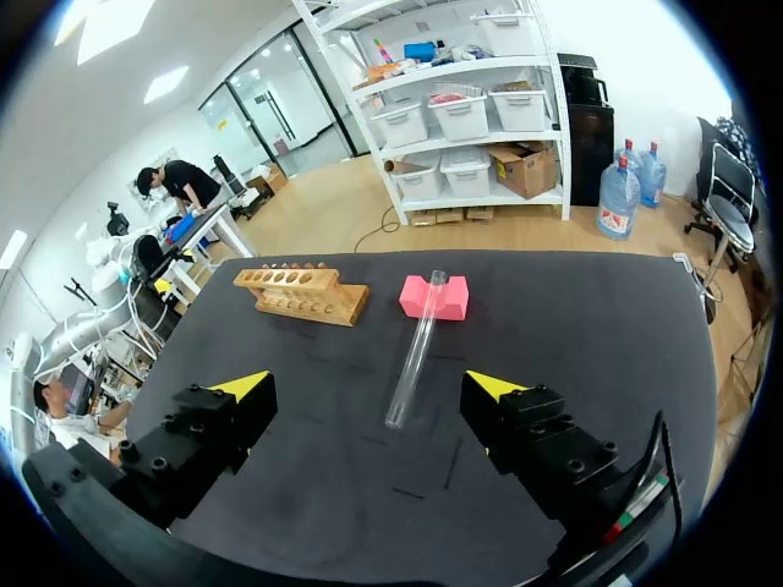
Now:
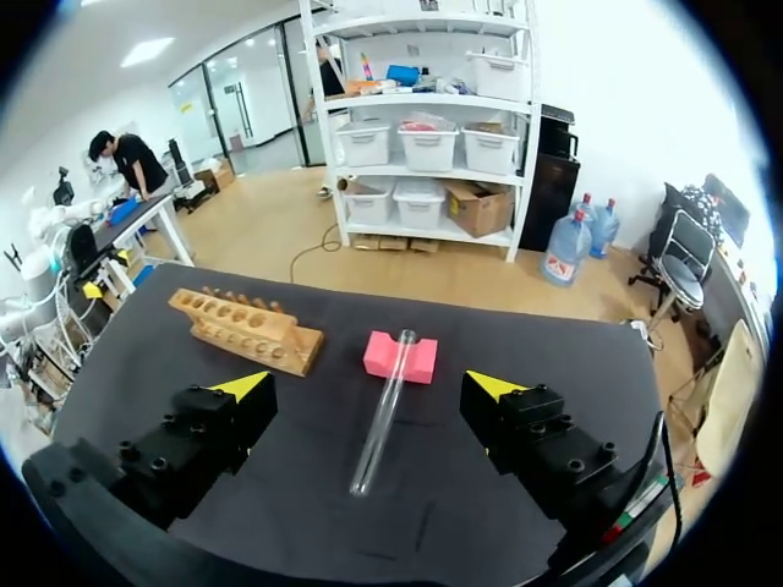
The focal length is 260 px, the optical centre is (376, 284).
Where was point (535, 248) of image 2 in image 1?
[588, 204]
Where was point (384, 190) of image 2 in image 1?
[431, 165]
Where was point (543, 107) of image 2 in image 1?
[560, 56]
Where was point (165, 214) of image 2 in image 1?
[224, 222]
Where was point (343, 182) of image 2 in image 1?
[389, 164]
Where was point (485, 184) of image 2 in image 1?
[525, 143]
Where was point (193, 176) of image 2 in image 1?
[246, 185]
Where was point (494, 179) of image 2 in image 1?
[533, 136]
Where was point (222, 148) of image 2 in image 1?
[267, 155]
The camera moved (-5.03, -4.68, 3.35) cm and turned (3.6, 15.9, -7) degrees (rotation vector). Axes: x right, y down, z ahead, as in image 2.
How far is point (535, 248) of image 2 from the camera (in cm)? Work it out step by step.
Match in image 1: (588, 204)
Lens distortion: too large to triangulate
Depth ≈ 157.7 cm
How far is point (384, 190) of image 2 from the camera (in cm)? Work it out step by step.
Match in image 1: (431, 165)
Lens distortion: too large to triangulate
Depth ≈ 157.6 cm
